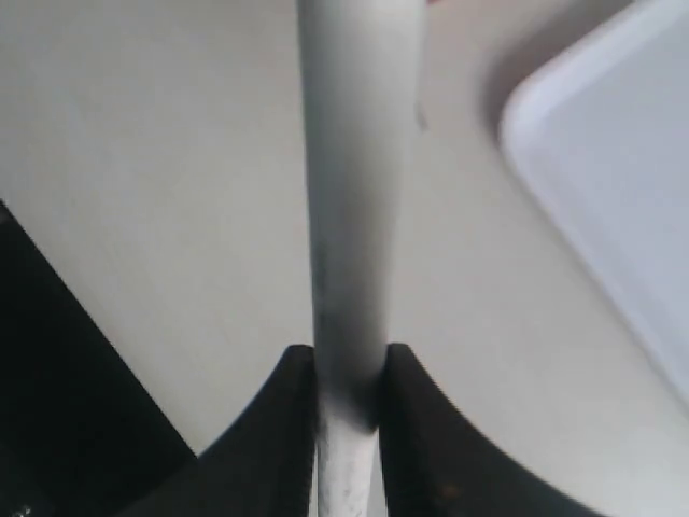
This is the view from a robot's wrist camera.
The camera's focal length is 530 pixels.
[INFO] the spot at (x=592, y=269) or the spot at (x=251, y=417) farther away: the spot at (x=592, y=269)
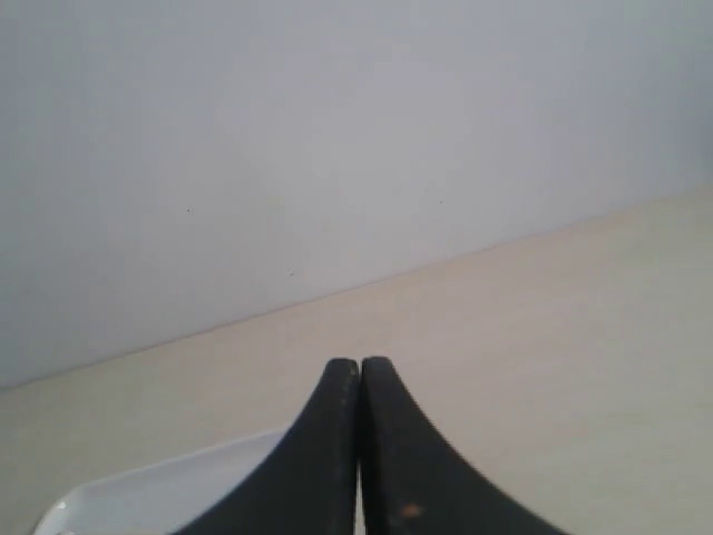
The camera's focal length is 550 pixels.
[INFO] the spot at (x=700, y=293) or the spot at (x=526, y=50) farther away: the spot at (x=526, y=50)
